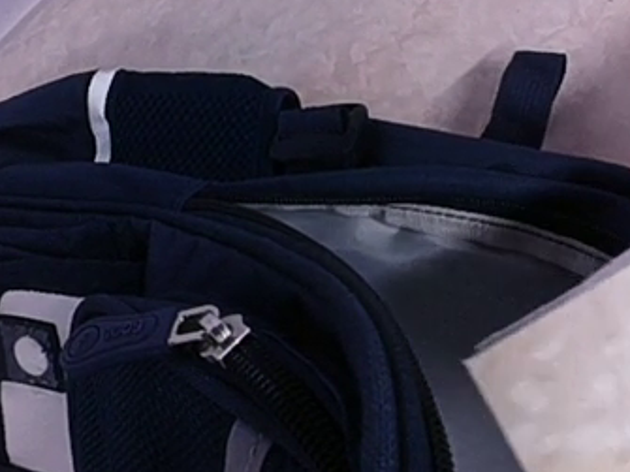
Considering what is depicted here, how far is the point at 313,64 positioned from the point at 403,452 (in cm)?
28.0

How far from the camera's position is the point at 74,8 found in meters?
0.41

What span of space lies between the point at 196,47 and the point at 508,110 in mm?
184

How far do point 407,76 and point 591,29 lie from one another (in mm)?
97

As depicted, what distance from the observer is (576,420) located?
5.02 inches

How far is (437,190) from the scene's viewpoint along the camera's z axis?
0.676ft

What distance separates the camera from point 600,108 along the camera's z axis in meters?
0.29

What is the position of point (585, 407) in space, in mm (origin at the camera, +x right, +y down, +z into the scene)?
(56, 36, 127)

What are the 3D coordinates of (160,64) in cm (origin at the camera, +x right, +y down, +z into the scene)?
(-9.1, -9.8, 37.2)

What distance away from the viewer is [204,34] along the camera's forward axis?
0.37 metres

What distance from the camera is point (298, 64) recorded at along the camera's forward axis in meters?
0.34

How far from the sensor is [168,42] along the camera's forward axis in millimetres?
377

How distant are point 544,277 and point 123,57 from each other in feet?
0.94

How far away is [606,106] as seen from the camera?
0.29 meters

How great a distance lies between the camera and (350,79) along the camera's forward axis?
331 millimetres

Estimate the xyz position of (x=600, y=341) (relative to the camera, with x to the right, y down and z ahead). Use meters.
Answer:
(0.058, 0.022, 0.127)
